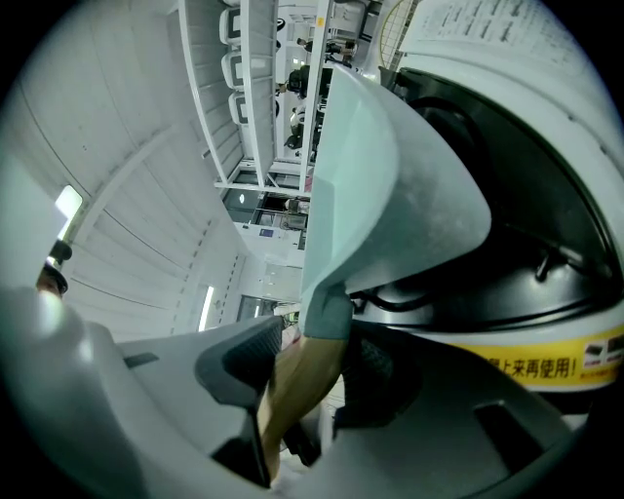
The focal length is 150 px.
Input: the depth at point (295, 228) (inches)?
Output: 186 in
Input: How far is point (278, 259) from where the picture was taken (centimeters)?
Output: 424 cm
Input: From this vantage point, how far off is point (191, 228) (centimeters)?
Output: 208 cm
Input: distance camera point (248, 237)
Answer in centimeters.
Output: 446 cm
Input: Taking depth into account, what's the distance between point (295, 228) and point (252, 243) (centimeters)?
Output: 146 cm
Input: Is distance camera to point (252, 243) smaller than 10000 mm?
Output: yes
